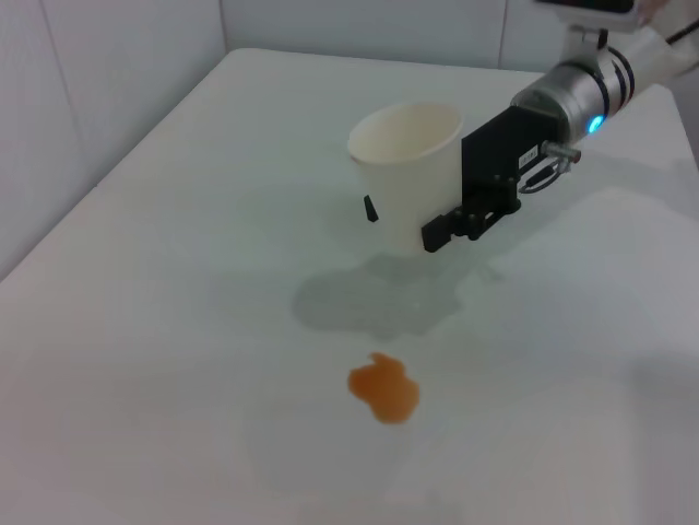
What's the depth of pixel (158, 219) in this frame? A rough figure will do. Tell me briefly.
The depth of pixel (158, 219) is 63 cm.

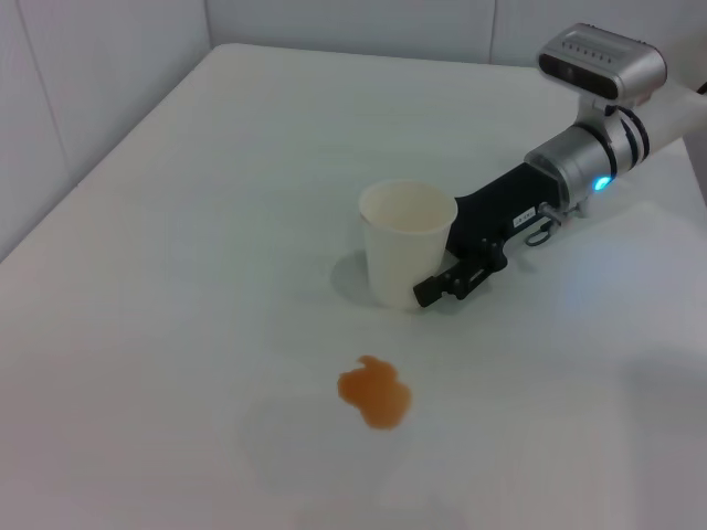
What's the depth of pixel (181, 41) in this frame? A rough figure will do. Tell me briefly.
The depth of pixel (181, 41) is 86 cm.

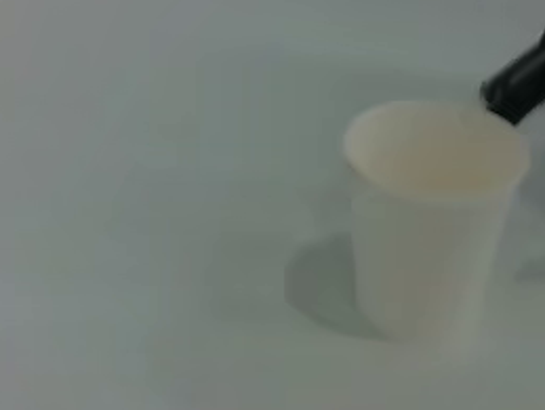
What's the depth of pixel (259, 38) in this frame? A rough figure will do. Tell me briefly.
The depth of pixel (259, 38) is 75 cm.

